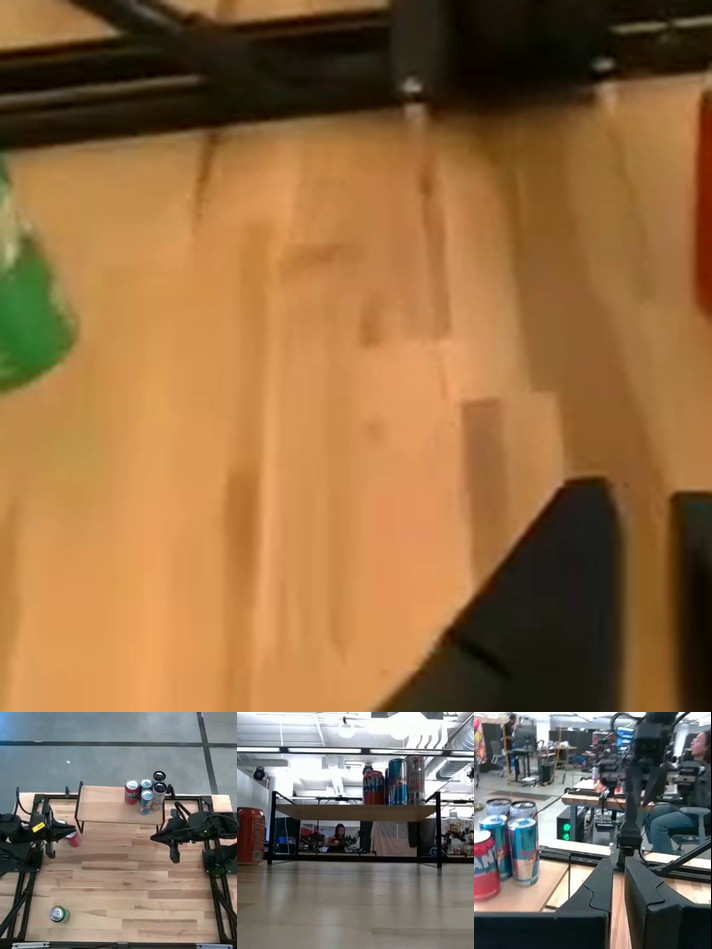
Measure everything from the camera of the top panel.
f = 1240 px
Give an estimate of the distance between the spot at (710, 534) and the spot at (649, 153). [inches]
Roughly 23.1 inches in a straight line.
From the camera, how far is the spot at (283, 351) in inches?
Somewhere near 23.5 inches.
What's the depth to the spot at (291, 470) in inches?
Looks like 21.6 inches.
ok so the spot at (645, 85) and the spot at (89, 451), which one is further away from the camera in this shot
I'd go with the spot at (645, 85).
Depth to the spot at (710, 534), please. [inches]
Close to 3.5 inches.
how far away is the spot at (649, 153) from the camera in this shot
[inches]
Depth: 25.5 inches.
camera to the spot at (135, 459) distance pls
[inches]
It's 22.4 inches away.
